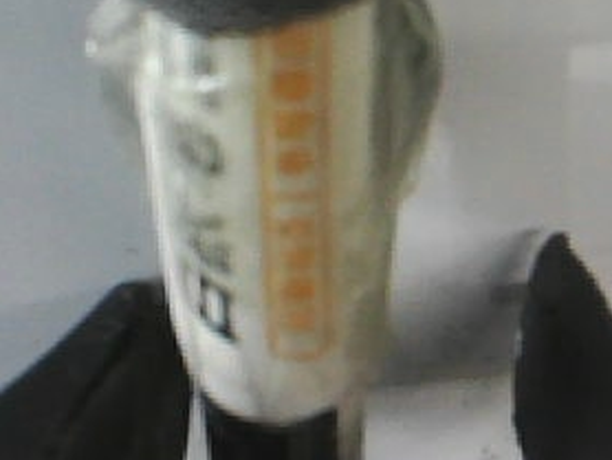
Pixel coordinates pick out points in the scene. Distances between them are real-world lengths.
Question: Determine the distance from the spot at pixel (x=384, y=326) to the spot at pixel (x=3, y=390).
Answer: They're about 3.3 centimeters apart.

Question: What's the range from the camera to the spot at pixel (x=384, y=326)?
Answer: The spot at pixel (x=384, y=326) sits about 9.1 centimeters away.

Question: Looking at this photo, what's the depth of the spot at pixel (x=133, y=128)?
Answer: Roughly 10.1 centimeters.

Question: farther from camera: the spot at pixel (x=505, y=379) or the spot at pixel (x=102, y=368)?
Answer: The spot at pixel (x=505, y=379).

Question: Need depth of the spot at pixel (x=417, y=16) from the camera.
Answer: Its depth is about 7.5 centimeters.

